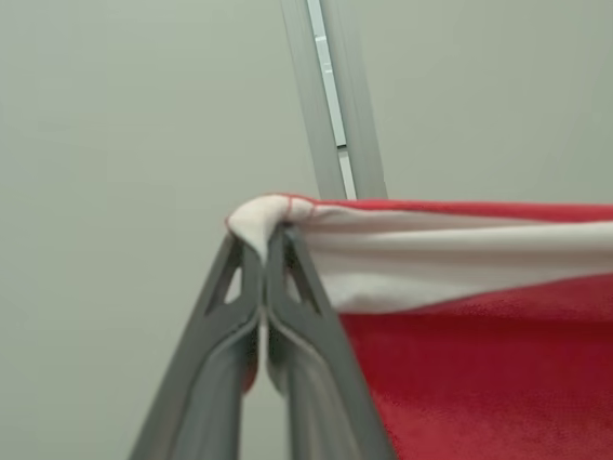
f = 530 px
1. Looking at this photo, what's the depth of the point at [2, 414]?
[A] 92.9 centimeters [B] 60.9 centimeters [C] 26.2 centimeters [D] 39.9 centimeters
[B]
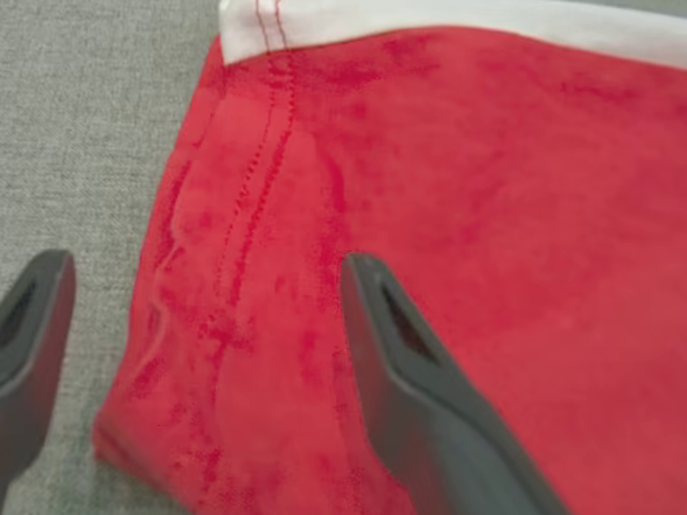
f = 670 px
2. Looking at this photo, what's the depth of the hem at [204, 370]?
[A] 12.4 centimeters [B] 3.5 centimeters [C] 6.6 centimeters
[A]
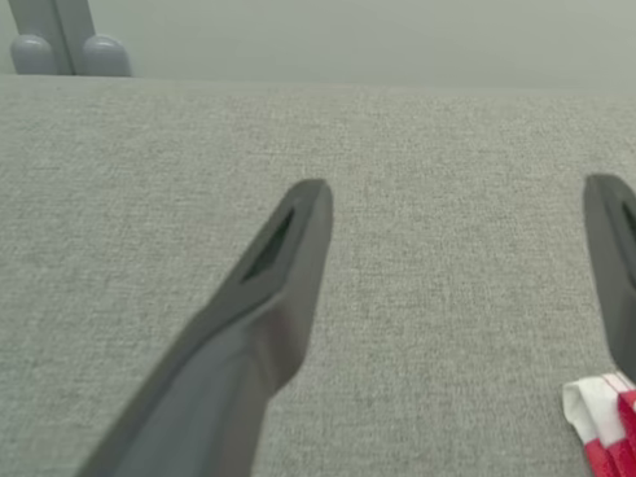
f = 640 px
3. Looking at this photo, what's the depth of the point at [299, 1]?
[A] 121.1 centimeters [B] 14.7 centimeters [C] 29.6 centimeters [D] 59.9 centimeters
[D]
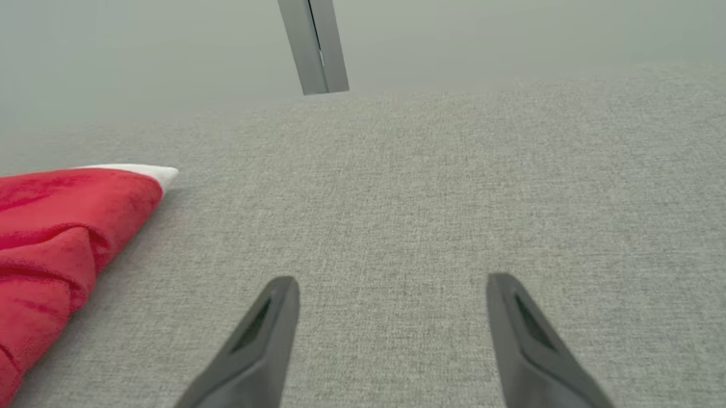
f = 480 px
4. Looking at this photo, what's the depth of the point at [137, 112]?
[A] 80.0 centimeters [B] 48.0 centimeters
[A]
